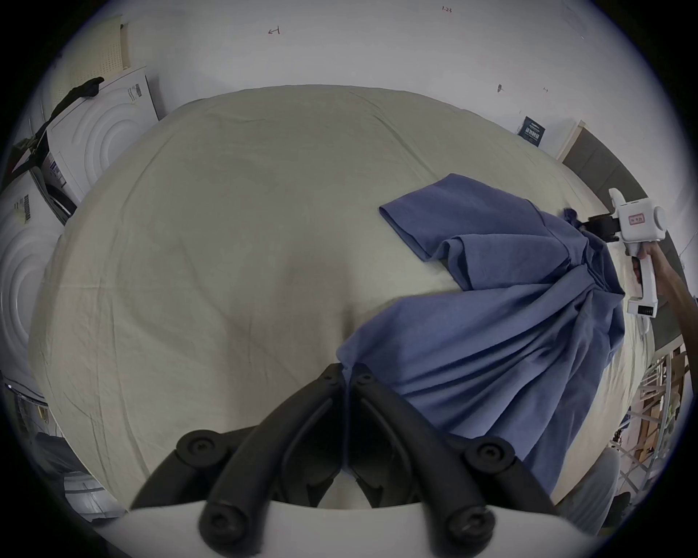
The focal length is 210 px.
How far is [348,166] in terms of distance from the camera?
0.692 feet

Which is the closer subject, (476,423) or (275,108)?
(476,423)

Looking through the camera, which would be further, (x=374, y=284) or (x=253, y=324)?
(x=374, y=284)

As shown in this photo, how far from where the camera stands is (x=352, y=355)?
115 millimetres

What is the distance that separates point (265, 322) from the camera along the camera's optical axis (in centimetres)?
12.6

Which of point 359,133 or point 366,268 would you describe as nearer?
point 366,268

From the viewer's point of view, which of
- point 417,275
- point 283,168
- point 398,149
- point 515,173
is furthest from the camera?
point 515,173

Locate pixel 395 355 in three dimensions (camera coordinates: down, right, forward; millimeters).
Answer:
(47, 28, 119)

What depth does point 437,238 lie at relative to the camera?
0.167 metres

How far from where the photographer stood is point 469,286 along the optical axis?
0.151 meters

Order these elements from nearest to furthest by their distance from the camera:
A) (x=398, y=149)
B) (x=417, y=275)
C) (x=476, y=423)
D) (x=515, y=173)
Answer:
(x=476, y=423) → (x=417, y=275) → (x=398, y=149) → (x=515, y=173)

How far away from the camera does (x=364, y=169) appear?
8.28 inches

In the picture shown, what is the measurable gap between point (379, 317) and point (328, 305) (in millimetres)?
35

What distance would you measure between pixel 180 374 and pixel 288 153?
0.255m

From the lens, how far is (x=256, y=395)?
10.5cm

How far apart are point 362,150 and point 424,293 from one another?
200mm

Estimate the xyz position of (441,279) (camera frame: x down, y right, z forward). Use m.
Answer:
(0.000, 0.072, 0.153)

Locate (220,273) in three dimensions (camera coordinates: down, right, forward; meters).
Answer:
(-0.005, -0.099, 0.139)

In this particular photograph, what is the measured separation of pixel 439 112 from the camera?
0.423m

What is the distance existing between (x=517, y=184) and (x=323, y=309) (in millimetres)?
394

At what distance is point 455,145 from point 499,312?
320mm

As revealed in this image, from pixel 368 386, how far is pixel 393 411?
1.9 centimetres

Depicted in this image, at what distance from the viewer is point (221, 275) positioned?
13.8 centimetres
